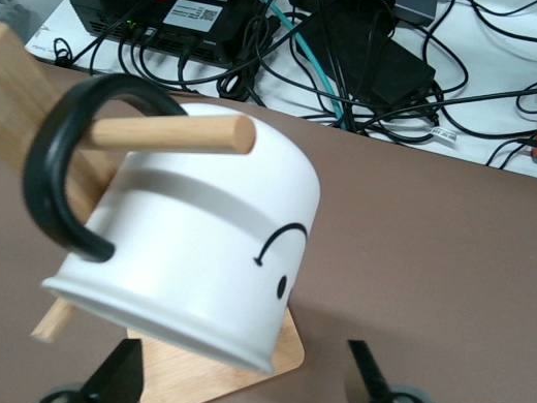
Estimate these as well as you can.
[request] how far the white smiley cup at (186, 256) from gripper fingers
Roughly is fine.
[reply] The gap is 0.06 metres.
